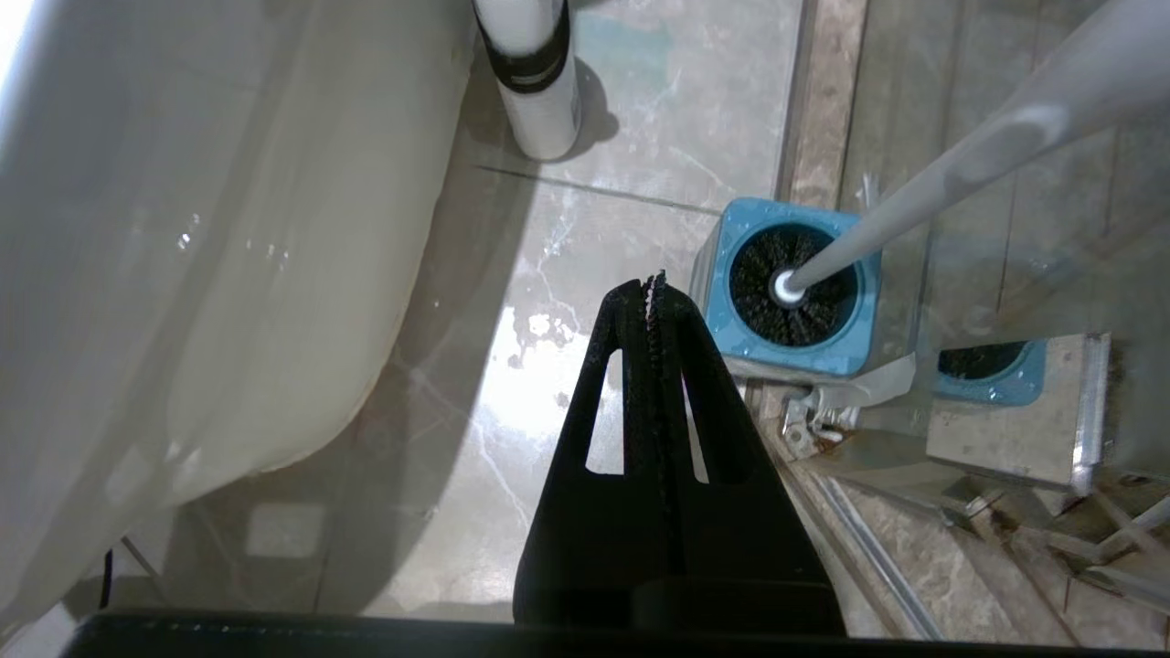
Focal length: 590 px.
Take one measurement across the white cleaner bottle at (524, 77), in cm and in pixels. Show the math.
Real size ≈ 6.4 cm
Edges: (497, 81), (575, 72)
Size in pixels = √((575 − 497)² + (81 − 72)²) = 79 px
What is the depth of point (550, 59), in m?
0.418
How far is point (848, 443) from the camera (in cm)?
42.4
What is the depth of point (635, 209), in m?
0.563
